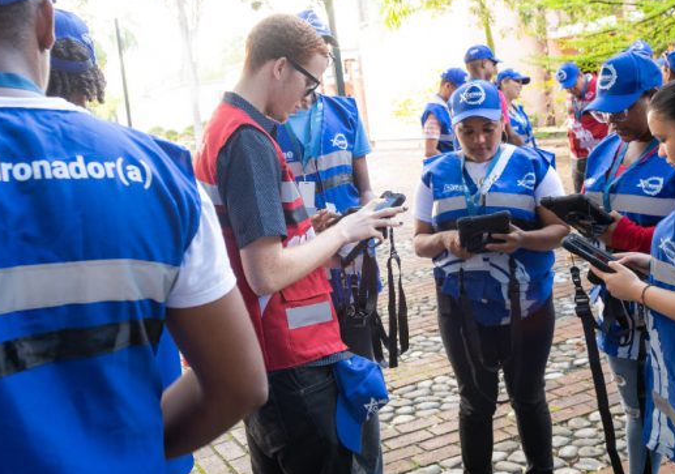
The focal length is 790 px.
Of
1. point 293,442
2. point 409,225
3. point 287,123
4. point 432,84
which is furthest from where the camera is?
point 432,84

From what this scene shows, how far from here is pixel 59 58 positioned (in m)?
2.50

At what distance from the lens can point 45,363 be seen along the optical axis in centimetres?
131

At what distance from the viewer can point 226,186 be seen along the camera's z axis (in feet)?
8.37

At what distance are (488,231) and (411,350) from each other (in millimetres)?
3154

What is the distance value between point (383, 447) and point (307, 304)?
7.79 feet

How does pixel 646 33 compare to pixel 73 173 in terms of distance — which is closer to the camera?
pixel 73 173

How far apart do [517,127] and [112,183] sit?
20.8ft

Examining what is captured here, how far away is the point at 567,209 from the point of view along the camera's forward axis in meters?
3.41

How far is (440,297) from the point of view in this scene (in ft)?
12.8

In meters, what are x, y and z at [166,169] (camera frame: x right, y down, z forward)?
(-0.33, -0.13, 1.49)

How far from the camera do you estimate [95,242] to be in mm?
1351

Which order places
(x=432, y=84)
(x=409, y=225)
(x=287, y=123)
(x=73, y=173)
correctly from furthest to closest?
(x=432, y=84), (x=409, y=225), (x=287, y=123), (x=73, y=173)

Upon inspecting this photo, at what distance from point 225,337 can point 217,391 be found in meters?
0.13

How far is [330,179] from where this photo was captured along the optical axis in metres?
4.10

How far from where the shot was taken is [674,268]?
9.32 feet

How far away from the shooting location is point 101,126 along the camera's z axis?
4.75ft

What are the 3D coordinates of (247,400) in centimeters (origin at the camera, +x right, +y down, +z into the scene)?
(-19, 35, 170)

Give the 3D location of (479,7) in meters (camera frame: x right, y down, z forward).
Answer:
(3.51, -5.67, 19.46)

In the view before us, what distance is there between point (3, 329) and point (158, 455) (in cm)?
43

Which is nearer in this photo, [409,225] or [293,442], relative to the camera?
[293,442]

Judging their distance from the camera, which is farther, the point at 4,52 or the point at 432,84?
the point at 432,84

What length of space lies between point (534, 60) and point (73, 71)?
10.3 m
